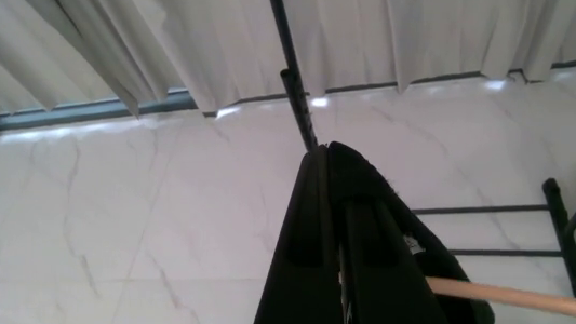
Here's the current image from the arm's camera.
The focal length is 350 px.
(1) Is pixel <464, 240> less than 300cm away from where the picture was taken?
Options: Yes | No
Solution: Yes
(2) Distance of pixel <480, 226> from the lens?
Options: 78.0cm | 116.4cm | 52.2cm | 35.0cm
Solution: 116.4cm
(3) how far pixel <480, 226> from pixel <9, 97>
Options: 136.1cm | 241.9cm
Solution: 241.9cm
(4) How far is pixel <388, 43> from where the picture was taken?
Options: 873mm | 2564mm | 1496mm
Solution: 1496mm
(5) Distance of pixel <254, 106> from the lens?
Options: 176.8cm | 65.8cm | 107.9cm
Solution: 176.8cm
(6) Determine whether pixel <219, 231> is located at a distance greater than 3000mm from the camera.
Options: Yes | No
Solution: No
